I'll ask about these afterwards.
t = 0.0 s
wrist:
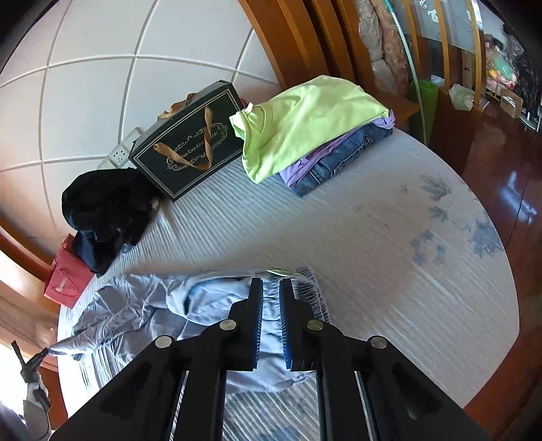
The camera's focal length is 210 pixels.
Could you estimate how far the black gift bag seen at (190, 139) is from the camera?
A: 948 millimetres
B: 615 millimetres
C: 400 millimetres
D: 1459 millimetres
C

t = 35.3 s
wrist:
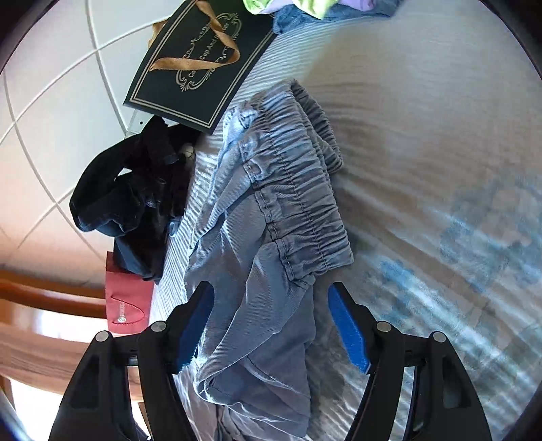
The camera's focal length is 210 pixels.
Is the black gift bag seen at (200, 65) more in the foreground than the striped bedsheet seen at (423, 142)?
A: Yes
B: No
B

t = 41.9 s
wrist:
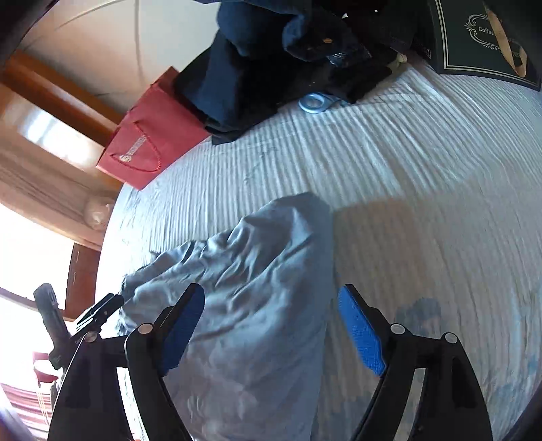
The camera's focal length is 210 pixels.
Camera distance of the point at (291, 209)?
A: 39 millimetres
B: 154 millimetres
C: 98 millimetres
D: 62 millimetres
B

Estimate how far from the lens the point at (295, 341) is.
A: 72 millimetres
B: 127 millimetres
B

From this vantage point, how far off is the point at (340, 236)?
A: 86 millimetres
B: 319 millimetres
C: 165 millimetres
C

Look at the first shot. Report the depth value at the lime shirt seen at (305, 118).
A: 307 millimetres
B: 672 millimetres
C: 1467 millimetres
A

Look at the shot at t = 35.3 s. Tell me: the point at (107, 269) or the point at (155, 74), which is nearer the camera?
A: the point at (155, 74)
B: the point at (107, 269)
A

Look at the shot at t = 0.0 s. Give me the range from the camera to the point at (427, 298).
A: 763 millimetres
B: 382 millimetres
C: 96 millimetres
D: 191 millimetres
D

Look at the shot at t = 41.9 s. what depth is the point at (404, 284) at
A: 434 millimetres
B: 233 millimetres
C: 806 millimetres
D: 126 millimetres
D

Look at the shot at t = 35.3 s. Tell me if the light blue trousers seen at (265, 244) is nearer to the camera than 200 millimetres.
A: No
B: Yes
B

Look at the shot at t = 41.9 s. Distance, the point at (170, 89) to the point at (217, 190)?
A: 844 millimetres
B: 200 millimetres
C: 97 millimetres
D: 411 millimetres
B

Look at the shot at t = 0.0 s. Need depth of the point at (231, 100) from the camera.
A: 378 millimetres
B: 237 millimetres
A

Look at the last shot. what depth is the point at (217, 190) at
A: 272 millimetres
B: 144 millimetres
A

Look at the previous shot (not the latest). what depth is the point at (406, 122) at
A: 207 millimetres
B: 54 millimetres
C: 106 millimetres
C

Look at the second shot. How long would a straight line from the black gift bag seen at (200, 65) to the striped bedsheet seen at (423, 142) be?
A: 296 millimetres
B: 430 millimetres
A

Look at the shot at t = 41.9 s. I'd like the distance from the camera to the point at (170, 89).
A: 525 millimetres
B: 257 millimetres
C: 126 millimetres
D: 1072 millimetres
B

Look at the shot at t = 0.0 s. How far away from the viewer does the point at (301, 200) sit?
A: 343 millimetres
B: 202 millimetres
A

